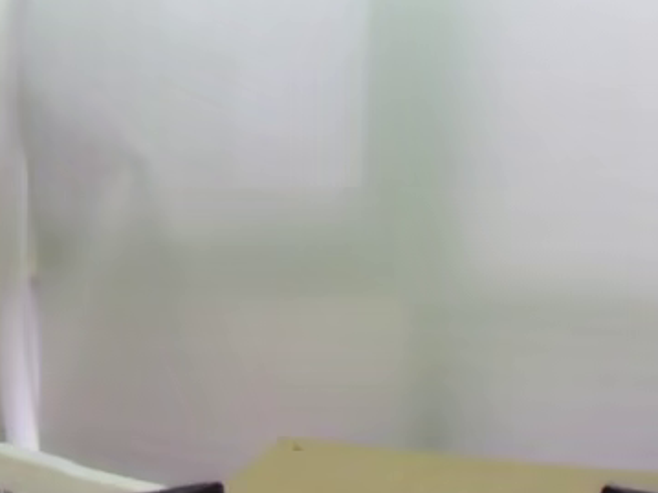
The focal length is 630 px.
Compute the depth of the point at 182,365 in camera coordinates. Measure in mm.
701 millimeters
Given 1200 millimeters, is the point at 504,114 nearer the camera than that? Answer yes or no.
Yes
Who is nearer to the camera, the point at 471,90 or the point at 444,464?
The point at 444,464
Quick one: depth of the point at 543,208 in mm?
595 millimeters
